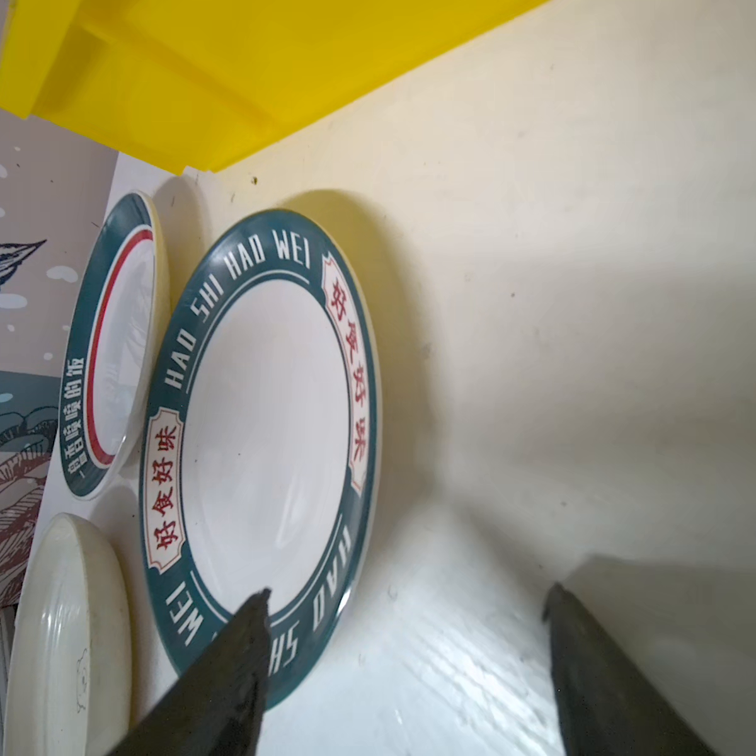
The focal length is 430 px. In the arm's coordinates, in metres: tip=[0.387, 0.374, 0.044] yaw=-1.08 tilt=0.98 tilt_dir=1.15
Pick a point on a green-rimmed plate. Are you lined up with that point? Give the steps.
Green-rimmed plate: pixel (259, 458)
Where the gripper would land, going straight down: (469, 593)
Error right in the picture: about -0.099 m
Error up in the picture: about 0.038 m
Picture right, in the arm's axes = (cos(yaw), sin(yaw)) = (cos(-1.08), sin(-1.08)) = (0.471, -0.882)
Picture up, in the arm's axes = (-sin(yaw), cos(yaw)) = (0.882, 0.471)
Move = error right * picture right + error up * picture up = -0.099 * (0.471, -0.882) + 0.038 * (0.882, 0.471) = (-0.013, 0.105) m
New position = tip + move = (0.387, 0.374) + (-0.013, 0.105) = (0.374, 0.479) m
Length of the move = sqrt((-0.013)^2 + 0.105^2) = 0.106 m
Lined up (within 0.02 m)? 0.106 >= 0.02, so no
